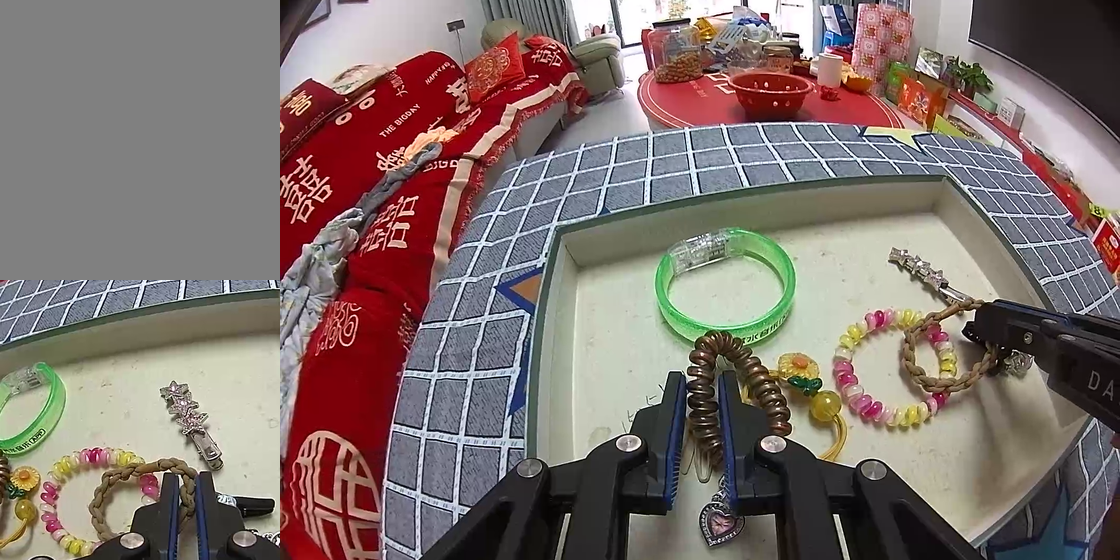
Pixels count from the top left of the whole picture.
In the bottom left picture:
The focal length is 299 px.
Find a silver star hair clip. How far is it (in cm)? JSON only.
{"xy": [190, 421], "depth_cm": 16.4}
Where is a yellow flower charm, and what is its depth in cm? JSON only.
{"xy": [25, 481], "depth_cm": 16.3}
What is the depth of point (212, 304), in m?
0.183
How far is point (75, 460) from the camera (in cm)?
16.3
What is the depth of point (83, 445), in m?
0.178
